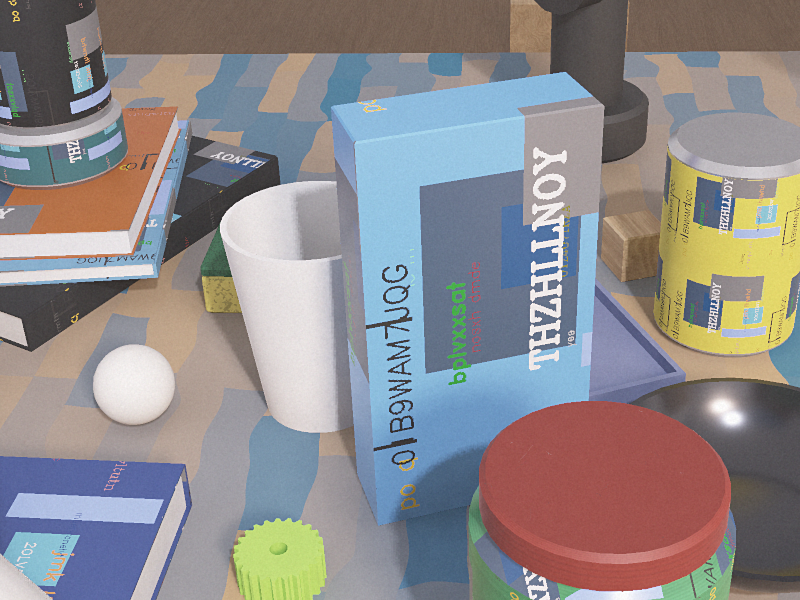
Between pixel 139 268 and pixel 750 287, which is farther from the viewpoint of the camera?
pixel 139 268

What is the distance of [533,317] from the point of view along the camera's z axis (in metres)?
0.505

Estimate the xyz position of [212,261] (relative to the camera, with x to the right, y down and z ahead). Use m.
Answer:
(-0.105, -0.022, 0.686)

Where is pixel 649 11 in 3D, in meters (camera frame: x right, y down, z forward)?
(0.776, -0.897, 3.798)

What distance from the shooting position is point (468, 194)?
46.7 centimetres

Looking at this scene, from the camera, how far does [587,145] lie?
47.1cm

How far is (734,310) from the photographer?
2.035 ft

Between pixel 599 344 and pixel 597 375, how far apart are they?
29 millimetres

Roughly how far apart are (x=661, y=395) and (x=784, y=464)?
6.3cm

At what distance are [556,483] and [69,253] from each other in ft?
1.318

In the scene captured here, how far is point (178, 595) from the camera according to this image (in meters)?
0.508

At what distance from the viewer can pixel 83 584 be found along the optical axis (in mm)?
481

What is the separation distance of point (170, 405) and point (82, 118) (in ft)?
0.654

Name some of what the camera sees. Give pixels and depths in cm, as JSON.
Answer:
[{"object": "can", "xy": [64, 153], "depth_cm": 71.6}, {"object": "jar", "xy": [600, 509], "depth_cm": 36.8}]

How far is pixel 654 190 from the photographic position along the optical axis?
31.78 inches

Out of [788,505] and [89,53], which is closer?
[788,505]

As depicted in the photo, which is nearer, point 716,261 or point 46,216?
point 716,261

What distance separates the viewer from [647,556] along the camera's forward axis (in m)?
0.352
